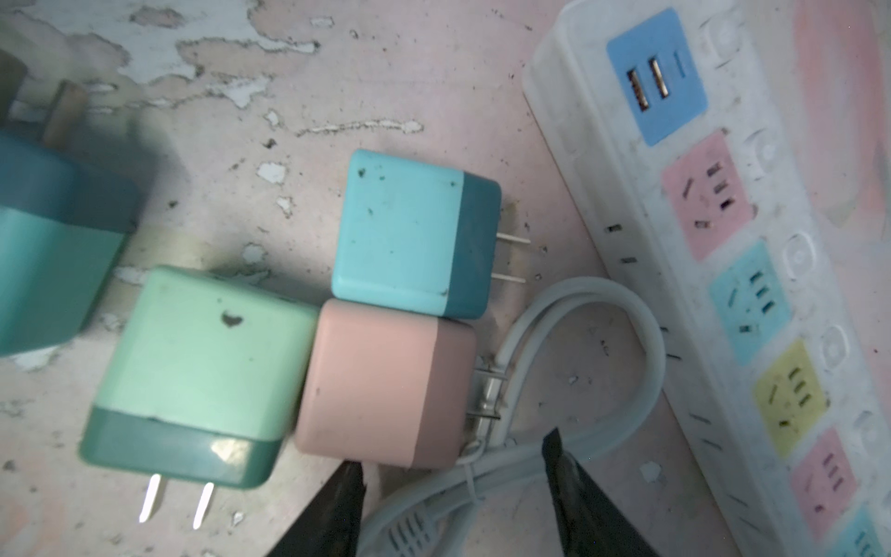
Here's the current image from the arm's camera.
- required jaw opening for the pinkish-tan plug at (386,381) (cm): 5
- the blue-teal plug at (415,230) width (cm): 5
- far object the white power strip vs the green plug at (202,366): white power strip
